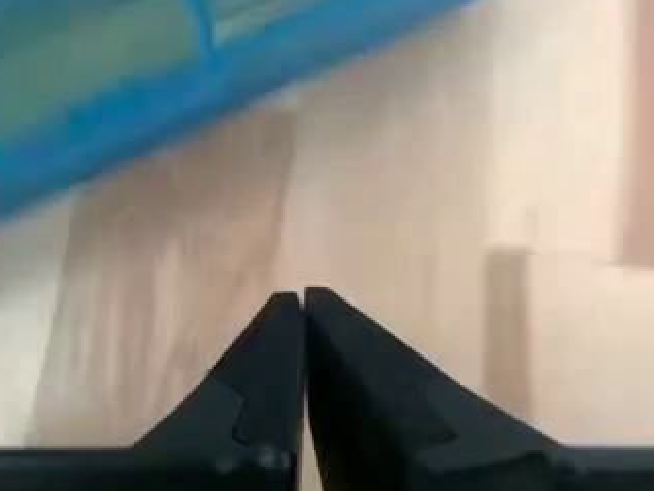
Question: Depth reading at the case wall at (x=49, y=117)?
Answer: 10.0 cm.

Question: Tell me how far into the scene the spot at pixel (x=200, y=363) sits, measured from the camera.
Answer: 13.2 cm.

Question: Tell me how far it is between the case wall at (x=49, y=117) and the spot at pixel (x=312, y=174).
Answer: 6.0 cm.

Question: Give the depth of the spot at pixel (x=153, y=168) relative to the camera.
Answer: 14.0 cm.

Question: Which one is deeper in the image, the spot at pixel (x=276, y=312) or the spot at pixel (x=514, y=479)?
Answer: The spot at pixel (x=276, y=312).

